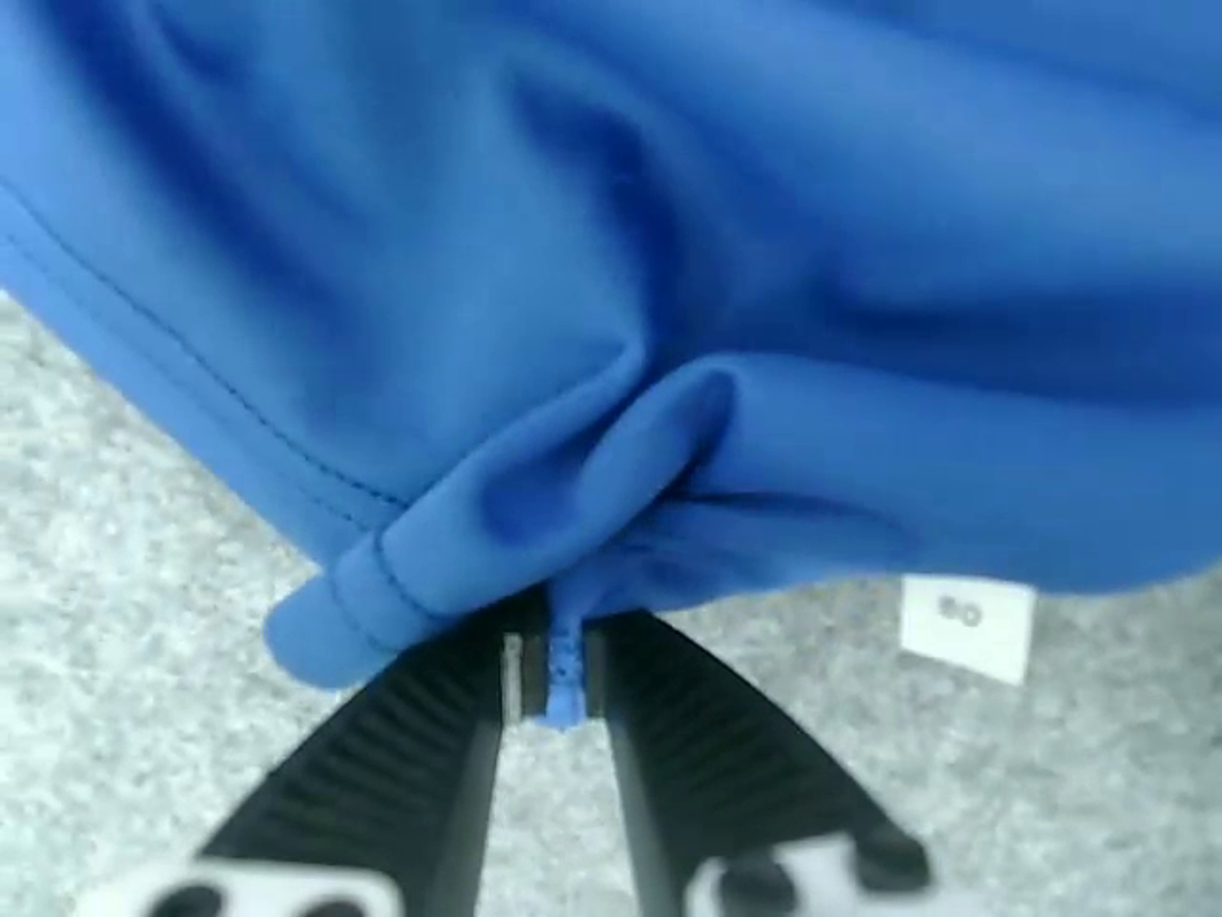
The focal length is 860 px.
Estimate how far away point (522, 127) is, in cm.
9.8
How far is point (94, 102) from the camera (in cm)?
9.7
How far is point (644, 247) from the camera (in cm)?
10.3
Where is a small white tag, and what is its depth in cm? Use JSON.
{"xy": [965, 623], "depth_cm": 12.3}
